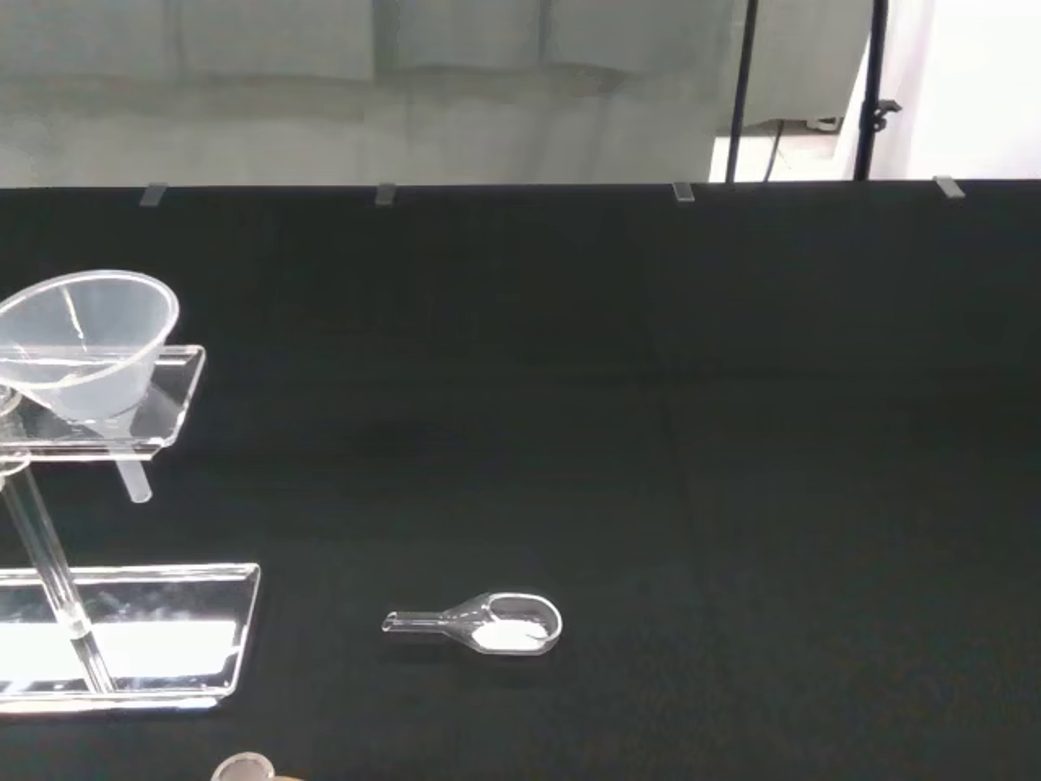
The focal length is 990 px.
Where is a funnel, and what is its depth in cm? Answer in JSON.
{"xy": [85, 334], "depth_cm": 49.9}
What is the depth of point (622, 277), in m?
0.92
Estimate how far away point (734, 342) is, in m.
0.84
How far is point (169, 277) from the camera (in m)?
0.90
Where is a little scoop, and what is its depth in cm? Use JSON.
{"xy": [508, 625], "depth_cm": 59.6}
